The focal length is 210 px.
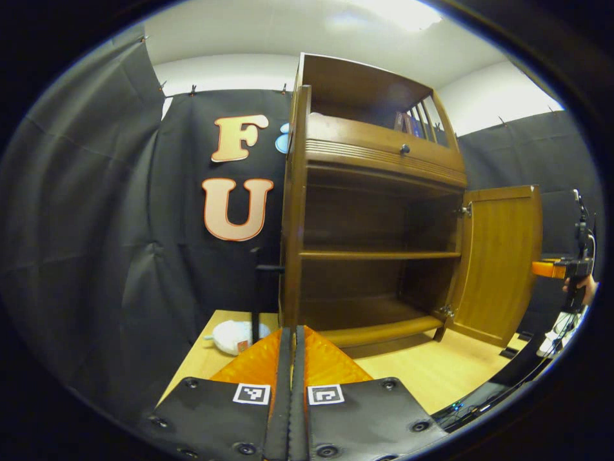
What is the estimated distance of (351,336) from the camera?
0.514m

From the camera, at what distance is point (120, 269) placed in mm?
563

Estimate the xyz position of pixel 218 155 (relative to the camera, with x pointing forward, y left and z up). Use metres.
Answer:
(0.851, 0.409, 0.406)

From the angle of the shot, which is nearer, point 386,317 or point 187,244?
point 386,317

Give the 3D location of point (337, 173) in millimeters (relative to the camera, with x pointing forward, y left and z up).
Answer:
(497, -78, 163)

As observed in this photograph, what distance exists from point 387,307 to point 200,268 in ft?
2.867

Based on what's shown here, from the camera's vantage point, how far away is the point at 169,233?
82.6 centimetres

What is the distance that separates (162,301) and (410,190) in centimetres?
115.7

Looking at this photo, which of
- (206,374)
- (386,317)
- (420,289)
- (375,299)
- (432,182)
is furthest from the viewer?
(375,299)

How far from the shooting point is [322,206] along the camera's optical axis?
77.6cm

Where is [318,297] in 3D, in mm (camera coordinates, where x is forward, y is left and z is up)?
(824, -50, -321)

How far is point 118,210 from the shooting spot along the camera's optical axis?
0.563 metres

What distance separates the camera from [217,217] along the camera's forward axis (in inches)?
33.87

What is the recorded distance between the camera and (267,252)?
899 millimetres

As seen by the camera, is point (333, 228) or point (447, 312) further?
point (333, 228)

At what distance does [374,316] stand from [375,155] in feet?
1.981

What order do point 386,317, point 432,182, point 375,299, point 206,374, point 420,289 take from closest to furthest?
point 206,374
point 432,182
point 386,317
point 420,289
point 375,299

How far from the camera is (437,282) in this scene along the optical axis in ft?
2.108

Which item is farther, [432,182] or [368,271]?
[368,271]

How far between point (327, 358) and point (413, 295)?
862 mm

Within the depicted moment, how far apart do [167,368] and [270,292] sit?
2.447 feet

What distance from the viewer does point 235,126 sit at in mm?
866

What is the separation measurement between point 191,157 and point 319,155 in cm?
74.4
